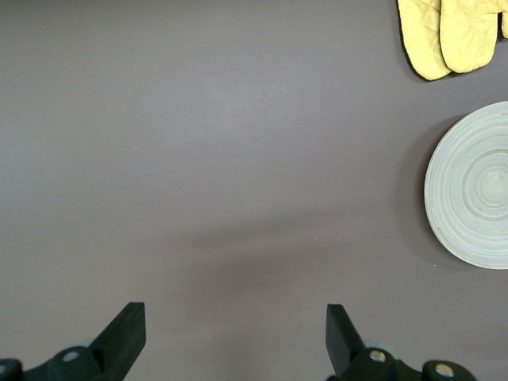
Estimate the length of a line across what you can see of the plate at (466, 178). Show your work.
Physical size ≈ 26.4 cm
Edge pixels: (466, 117), (466, 261)
Apparent size = 261 - 117 = 144 px
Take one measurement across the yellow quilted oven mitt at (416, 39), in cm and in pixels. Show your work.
Physical size ≈ 6.0 cm
Edge pixels: (403, 41), (439, 36)
Apparent size = √((439 - 403)² + (41 - 36)²) = 36 px
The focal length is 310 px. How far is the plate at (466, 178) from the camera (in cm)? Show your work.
Depth = focal length · physical size / apparent size = 310 · 26.4 / 144 = 56.8 cm
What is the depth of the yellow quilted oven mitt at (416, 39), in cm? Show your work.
Depth = focal length · physical size / apparent size = 310 · 6.0 / 36 = 51.7 cm
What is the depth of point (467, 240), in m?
0.56
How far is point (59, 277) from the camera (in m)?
0.58
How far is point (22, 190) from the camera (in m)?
0.56
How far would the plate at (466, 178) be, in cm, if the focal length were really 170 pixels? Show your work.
Depth = focal length · physical size / apparent size = 170 · 26.4 / 144 = 31.2 cm
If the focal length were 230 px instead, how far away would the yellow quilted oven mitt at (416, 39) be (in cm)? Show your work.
Depth = focal length · physical size / apparent size = 230 · 6.0 / 36 = 38.3 cm
